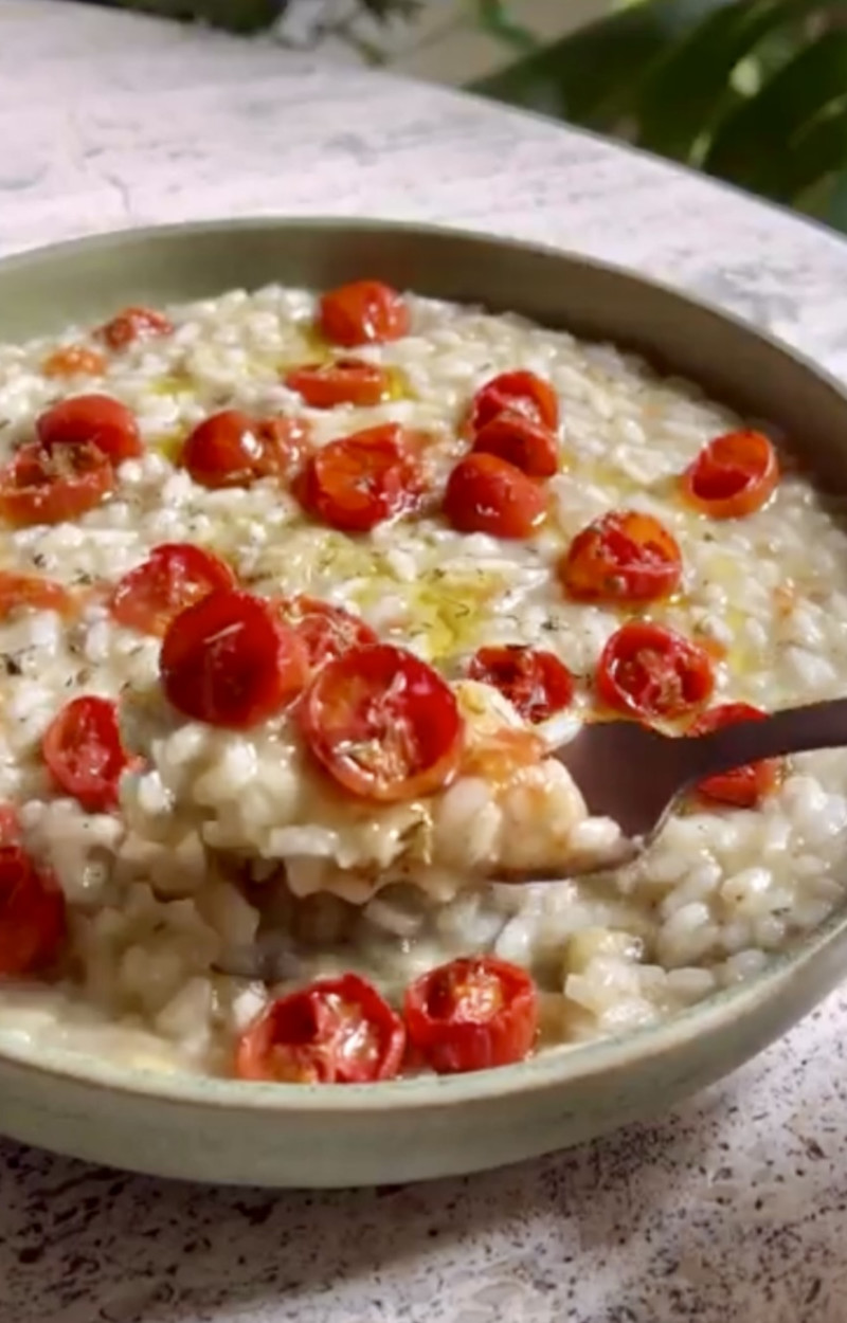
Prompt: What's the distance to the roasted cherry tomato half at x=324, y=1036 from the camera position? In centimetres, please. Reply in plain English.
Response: From the lens, the roasted cherry tomato half at x=324, y=1036 is about 44.4 cm away.

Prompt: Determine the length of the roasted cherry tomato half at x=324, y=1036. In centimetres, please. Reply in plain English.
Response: The estimate for the length of the roasted cherry tomato half at x=324, y=1036 is 2.6 cm.

